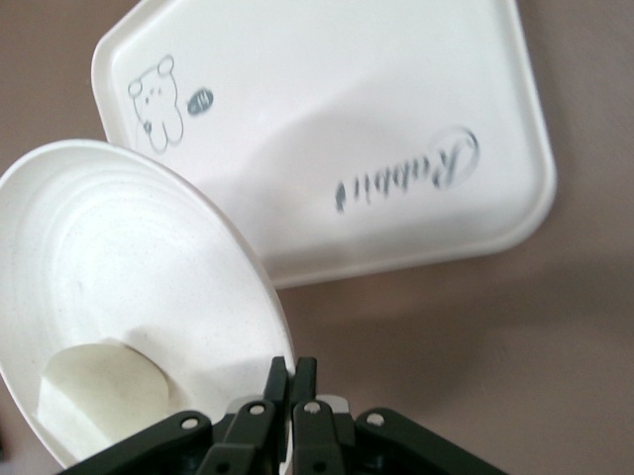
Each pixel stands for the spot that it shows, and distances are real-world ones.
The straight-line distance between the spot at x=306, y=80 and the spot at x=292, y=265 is 11.8 centimeters.
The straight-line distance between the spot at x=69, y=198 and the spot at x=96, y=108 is 20.9 centimeters.
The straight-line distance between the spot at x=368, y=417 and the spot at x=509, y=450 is 15.5 centimeters.
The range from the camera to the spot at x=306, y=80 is 22.9 centimeters.
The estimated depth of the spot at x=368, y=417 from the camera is 11.1 centimeters.
